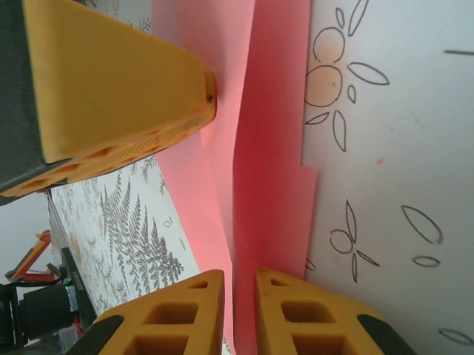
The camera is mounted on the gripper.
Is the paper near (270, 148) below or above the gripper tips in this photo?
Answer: Above
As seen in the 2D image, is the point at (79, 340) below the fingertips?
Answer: Yes
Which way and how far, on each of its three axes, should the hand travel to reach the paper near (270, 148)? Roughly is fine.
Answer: Right 1 cm; up 4 cm; forward 2 cm
